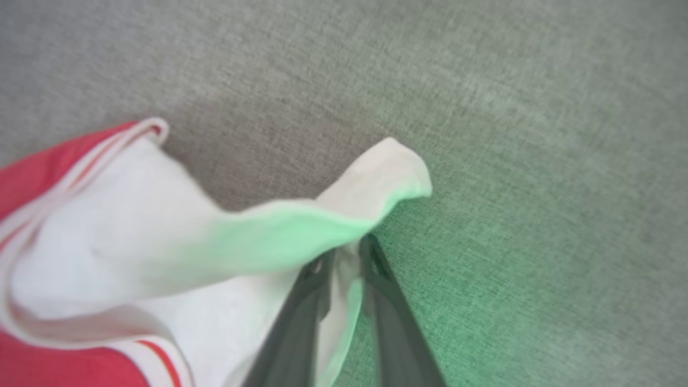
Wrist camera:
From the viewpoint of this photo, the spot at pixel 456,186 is 0.09 m away.
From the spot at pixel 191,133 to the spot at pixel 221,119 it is 0.01 m.
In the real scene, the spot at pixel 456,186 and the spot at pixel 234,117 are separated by 0.08 m, point to point.
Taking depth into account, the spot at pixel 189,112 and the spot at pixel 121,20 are 0.04 m apart.
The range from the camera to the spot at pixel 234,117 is 0.09 m.
